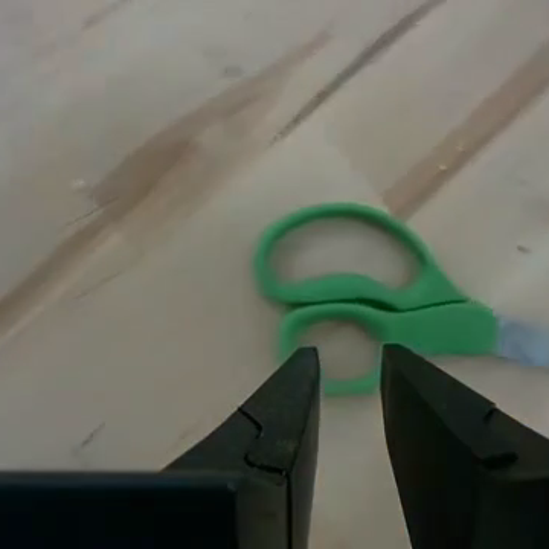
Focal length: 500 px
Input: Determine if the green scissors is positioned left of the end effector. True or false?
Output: False.
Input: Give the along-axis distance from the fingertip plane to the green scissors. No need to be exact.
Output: 4 centimetres.
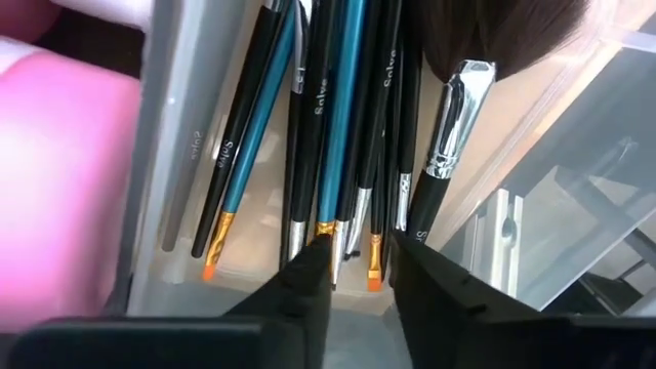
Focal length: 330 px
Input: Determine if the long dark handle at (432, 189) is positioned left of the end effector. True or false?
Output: False.
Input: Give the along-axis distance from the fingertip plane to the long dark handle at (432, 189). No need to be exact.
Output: 3 centimetres.
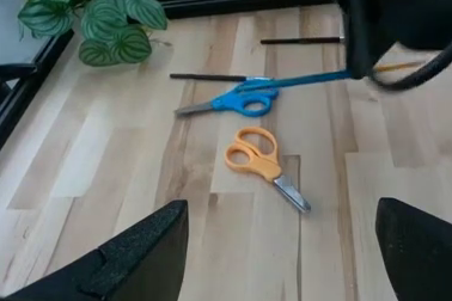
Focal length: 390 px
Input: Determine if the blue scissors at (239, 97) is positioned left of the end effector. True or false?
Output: True.
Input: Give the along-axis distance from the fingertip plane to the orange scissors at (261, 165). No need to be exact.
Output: 25 centimetres.
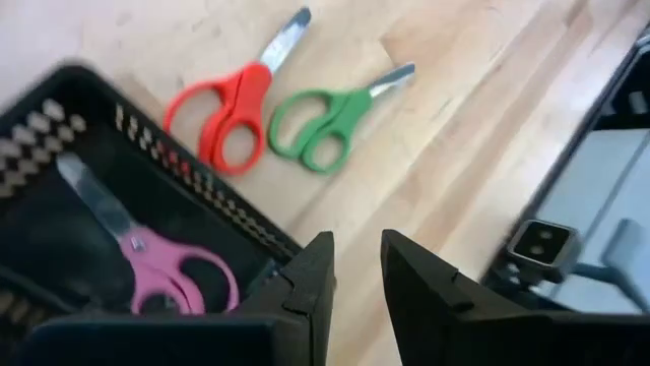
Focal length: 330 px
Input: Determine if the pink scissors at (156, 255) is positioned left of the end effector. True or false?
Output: True.
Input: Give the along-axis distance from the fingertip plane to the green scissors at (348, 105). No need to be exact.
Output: 13 centimetres.
